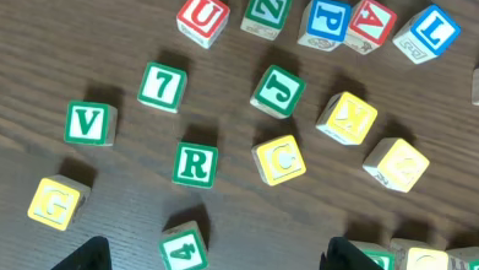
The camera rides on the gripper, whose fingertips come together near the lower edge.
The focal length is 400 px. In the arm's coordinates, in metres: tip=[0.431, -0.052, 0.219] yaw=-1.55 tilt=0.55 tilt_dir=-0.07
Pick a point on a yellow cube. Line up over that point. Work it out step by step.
Yellow cube: at (277, 154)
Spot straight below the gripper: (196, 188)
Gap right in the image ≈ 0.059 m
Gap up in the image ≈ 0.028 m
Image right, in the arm's axes = (cos(yaw), sin(yaw)) = (cos(-1.55), sin(-1.55)) = (0.021, -1.000)
Image up, in the arm's axes = (-sin(yaw), cos(yaw)) = (1.000, 0.021)
Move = gap right × image right + gap up × image up = 0.059 × (0.021, -1.000) + 0.028 × (1.000, 0.021) = (0.029, -0.058) m
New position = tip + move = (0.431, -0.052) + (0.029, -0.058) = (0.460, -0.110) m
Length of the move = √(0.029² + (-0.058)²) = 0.065 m
Lined up before the move (within 0.02 m)? 0.065 ≥ 0.02, so no
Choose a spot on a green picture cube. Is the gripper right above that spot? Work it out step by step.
Green picture cube: at (192, 169)
Spot straight below the gripper: (196, 188)
Gap right in the image ≈ -0.003 m
Gap up in the image ≈ 0.015 m
Image right, in the arm's axes = (cos(yaw), sin(yaw)) = (cos(-1.55), sin(-1.55)) = (0.021, -1.000)
Image up, in the arm's axes = (-sin(yaw), cos(yaw)) = (1.000, 0.021)
Move = gap right × image right + gap up × image up = -0.003 × (0.021, -1.000) + 0.015 × (1.000, 0.021) = (0.015, 0.003) m
New position = tip + move = (0.431, -0.052) + (0.015, 0.003) = (0.446, -0.049) m
Length of the move = √(0.015² + 0.003²) = 0.015 m
Lined up (within 0.02 m)? 0.015 < 0.02, so yes
